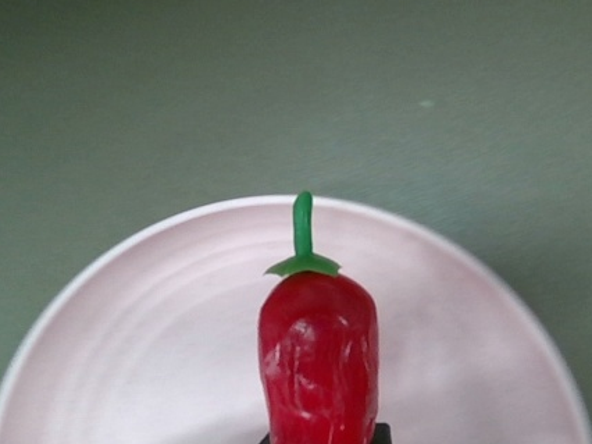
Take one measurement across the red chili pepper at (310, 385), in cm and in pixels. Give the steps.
Actual size ≈ 2.8 cm
Edge pixels: (263, 385), (377, 385)
Size in pixels = 377 - 263 = 114 px
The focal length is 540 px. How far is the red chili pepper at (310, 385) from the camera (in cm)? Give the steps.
Depth = focal length * actual size / size in pixels = 540 * 2.8 / 114 = 13.3 cm
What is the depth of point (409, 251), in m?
0.176
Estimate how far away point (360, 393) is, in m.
0.130
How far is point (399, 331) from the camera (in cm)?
18.5
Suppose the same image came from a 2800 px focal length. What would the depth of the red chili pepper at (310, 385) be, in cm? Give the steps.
Depth = focal length * actual size / size in pixels = 2800 * 2.8 / 114 = 68.8 cm
